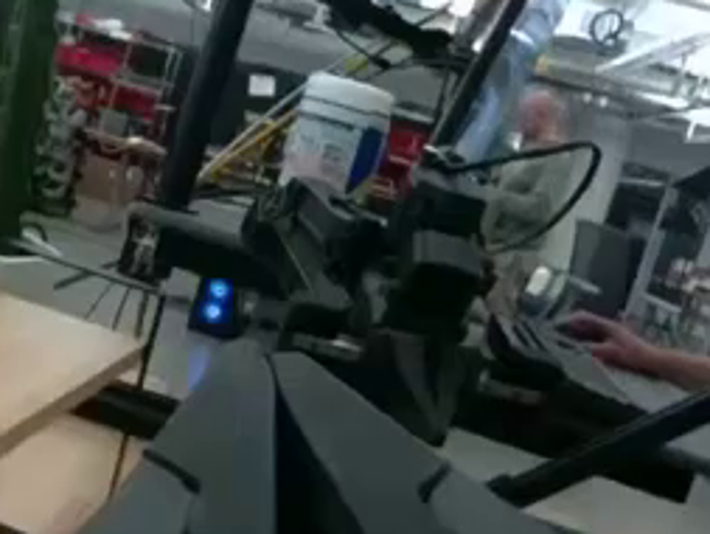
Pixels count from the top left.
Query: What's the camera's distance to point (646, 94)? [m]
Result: 3.997 m
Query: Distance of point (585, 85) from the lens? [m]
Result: 4.018 m
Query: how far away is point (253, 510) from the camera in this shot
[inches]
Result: 2.7 in
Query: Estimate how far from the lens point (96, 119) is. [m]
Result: 3.790 m
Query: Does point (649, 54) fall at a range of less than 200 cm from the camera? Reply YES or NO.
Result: NO
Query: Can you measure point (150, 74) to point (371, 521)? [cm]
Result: 392.9 cm
